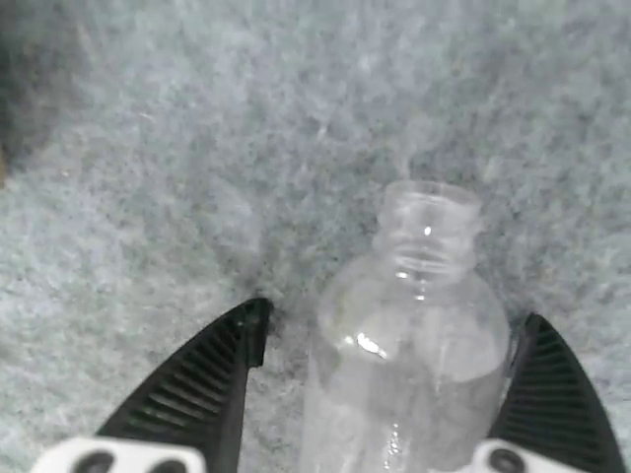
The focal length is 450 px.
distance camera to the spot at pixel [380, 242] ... 10 cm.
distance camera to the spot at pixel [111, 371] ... 13 cm.
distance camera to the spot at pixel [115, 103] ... 10 cm.
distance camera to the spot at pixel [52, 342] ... 12 cm.
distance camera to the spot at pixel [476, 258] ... 11 cm.
